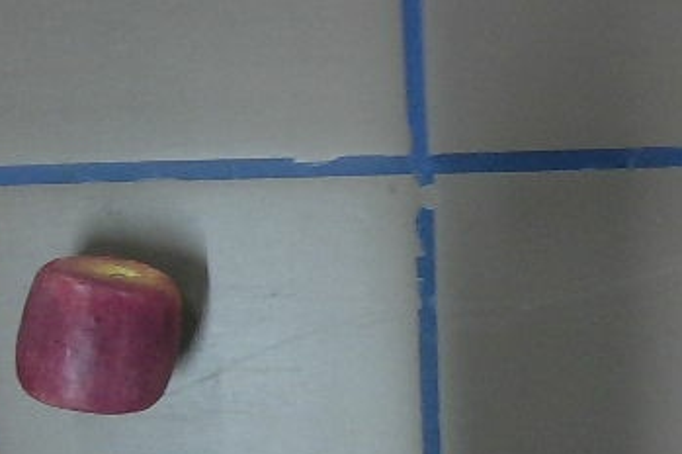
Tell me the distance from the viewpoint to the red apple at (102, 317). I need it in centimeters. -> about 41.1 centimeters
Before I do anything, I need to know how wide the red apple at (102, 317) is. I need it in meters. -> about 0.071 meters
